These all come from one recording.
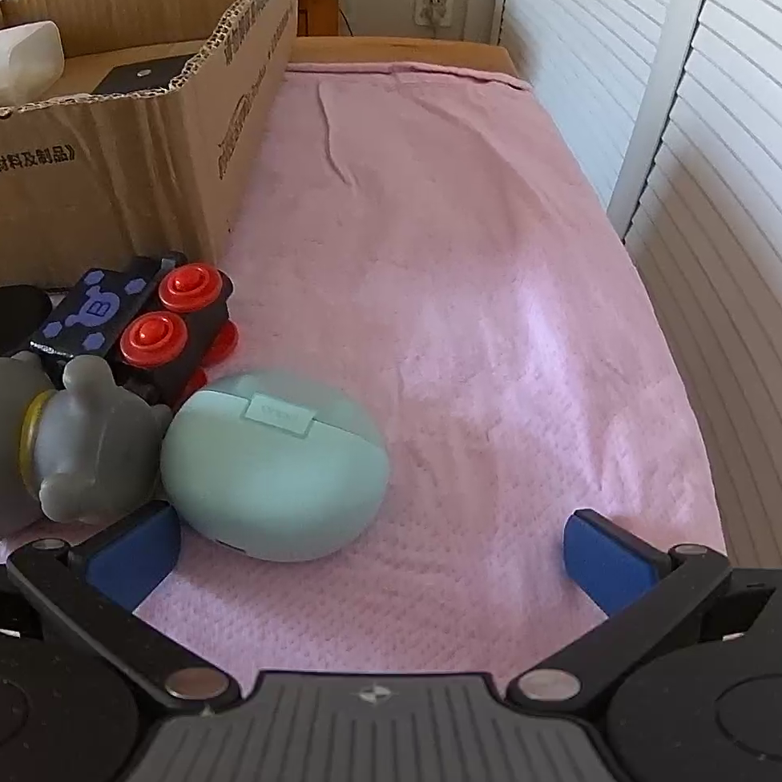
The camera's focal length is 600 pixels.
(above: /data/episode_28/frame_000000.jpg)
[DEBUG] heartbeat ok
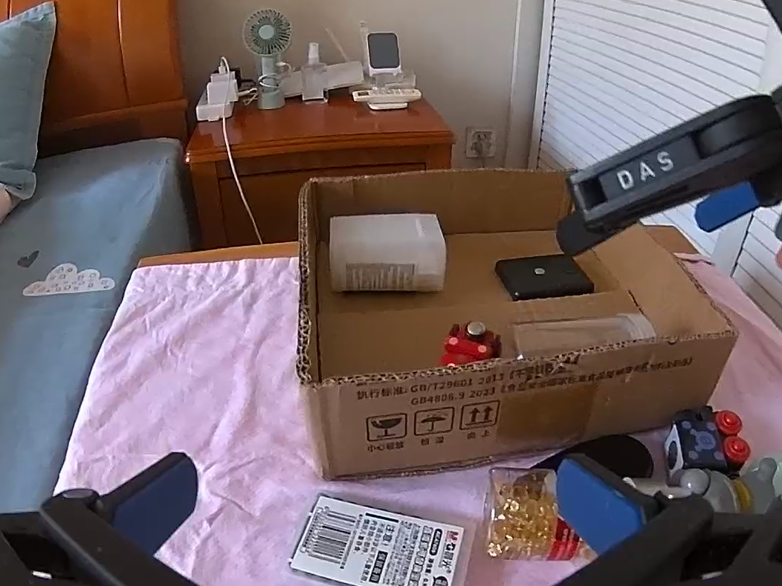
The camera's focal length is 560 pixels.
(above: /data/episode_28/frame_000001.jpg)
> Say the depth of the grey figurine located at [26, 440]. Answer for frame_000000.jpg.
12.4 cm.
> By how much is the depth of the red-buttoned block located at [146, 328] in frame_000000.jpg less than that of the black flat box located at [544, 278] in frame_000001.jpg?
25.3 cm.
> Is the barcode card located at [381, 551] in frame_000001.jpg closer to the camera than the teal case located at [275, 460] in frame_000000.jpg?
No.
